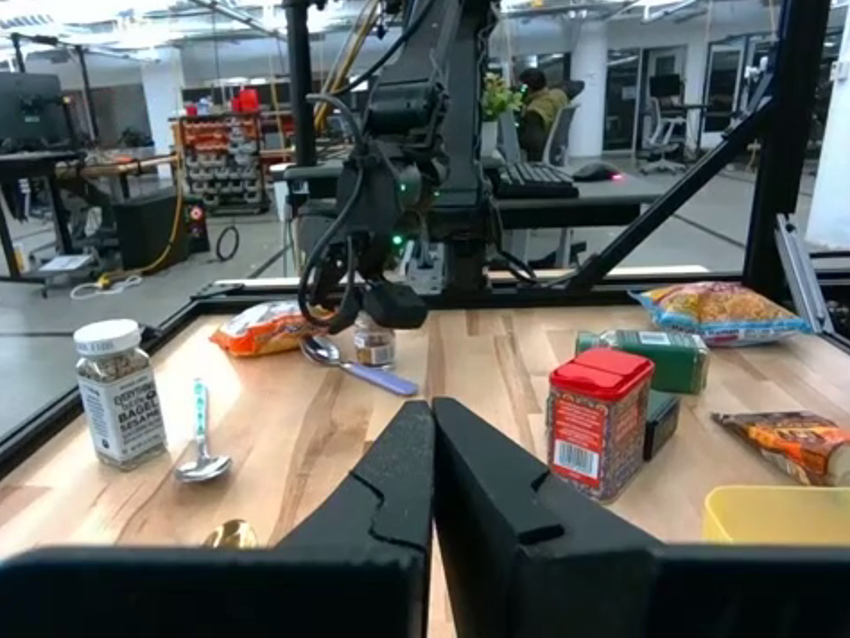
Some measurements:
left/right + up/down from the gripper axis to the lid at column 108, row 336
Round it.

To line the gripper up with the lid at column 108, row 336 in its own frame, it should move 0.21 meters to the left and 0.10 meters down.

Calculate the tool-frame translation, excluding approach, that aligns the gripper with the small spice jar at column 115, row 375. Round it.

You'd move 0.20 meters to the left and 0.13 meters down.

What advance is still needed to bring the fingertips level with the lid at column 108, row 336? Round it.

Approx. 0.30 meters.

